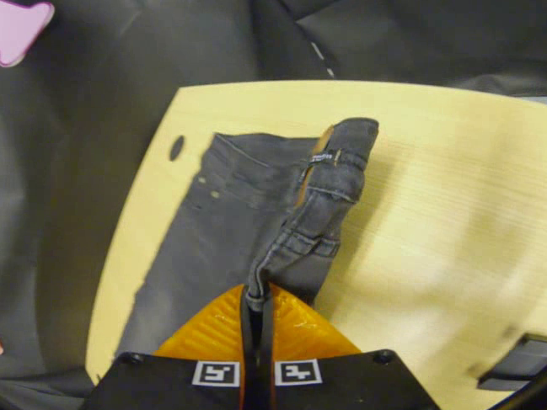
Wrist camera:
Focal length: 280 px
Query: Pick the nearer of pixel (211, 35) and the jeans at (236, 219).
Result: jeans at (236, 219)
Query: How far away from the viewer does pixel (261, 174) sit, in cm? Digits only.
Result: 28.4
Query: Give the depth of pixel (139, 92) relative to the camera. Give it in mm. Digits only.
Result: 517
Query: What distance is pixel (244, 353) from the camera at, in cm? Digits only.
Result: 8.2
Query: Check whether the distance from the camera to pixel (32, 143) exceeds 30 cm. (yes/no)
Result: Yes.
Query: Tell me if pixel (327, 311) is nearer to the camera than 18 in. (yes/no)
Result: Yes.
